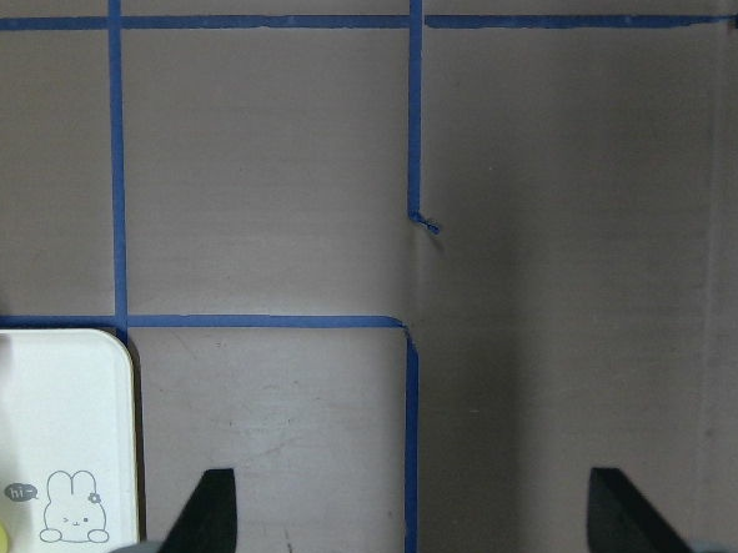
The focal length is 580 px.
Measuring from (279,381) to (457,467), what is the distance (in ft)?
0.542

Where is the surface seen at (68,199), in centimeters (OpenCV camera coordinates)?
(-24.5, -6.3, 47.1)

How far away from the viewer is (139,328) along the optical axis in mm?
479

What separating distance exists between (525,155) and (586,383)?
194mm

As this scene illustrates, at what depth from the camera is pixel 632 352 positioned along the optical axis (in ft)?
1.554

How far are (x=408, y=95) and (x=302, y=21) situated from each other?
10.3cm

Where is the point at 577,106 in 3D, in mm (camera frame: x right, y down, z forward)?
(167, -136, 459)

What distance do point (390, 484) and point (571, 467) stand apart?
0.152 m

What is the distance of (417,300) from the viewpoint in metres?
0.473

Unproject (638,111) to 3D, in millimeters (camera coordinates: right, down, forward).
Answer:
(216, -132, 459)

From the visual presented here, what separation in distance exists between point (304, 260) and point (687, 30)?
35.8cm

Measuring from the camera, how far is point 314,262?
0.472 meters

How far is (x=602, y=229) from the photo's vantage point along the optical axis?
0.466 m

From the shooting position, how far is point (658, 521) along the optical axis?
0.119 meters

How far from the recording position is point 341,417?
482mm

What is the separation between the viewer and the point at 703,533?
0.485 meters

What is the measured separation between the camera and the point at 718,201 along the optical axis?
18.24 inches

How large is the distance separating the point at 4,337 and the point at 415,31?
417 millimetres
